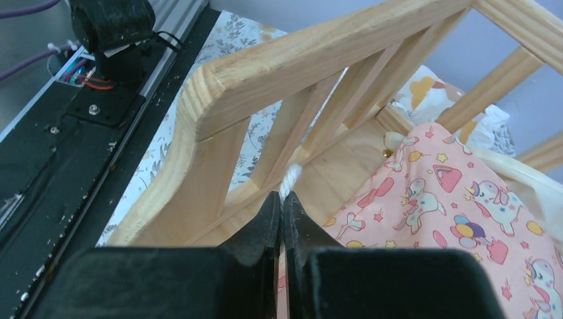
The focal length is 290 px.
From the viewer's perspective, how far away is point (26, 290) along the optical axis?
0.293 metres

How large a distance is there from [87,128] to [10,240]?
159 millimetres

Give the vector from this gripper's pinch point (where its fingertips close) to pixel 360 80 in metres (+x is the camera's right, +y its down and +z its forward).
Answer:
(0.061, -0.083, 0.075)

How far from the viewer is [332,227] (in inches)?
11.62

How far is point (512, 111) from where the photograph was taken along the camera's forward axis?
2.201 ft

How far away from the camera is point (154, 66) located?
475 mm

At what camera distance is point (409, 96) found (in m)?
0.530

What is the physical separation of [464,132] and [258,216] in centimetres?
55.0

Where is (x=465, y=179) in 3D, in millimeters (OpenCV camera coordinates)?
(192, 18, 303)

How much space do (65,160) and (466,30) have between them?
2.501 feet

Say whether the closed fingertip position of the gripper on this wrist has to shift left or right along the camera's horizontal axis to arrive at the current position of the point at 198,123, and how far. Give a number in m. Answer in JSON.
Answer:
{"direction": "left", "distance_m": 0.033}

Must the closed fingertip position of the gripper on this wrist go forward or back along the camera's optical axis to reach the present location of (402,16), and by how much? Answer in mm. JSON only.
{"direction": "forward", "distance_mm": 21}

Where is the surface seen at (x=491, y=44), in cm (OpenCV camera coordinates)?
(45.1, -25.8, 61.7)

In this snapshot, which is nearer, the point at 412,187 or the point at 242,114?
the point at 242,114

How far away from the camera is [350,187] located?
345 mm

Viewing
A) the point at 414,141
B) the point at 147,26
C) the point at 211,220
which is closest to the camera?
the point at 211,220

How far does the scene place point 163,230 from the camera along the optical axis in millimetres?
177

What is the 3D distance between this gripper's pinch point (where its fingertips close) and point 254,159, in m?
0.300

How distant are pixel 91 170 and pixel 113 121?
7.6 cm

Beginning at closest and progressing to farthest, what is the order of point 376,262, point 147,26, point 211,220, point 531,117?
point 376,262 < point 211,220 < point 147,26 < point 531,117

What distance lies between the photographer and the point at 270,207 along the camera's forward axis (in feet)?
0.382

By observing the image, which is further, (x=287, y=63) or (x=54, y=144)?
(x=54, y=144)

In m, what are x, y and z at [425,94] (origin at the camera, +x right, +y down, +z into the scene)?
(0.259, -0.126, 0.525)

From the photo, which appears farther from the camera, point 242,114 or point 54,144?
point 54,144

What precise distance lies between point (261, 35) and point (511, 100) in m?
0.611

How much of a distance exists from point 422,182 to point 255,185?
0.568 feet

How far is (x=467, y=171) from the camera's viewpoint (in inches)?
12.03
